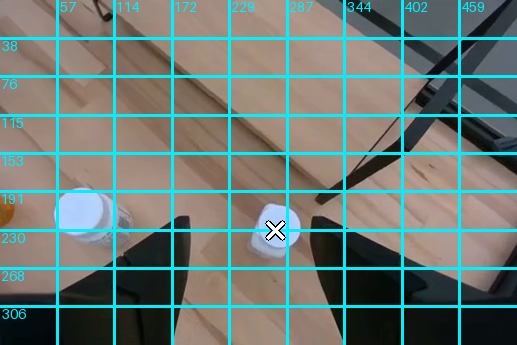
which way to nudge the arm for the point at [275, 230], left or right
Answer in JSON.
{"value": "right"}
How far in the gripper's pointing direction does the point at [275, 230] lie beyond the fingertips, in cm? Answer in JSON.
{"value_cm": 15.1}
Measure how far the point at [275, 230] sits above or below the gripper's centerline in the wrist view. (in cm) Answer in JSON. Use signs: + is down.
{"down_cm": 9.1}
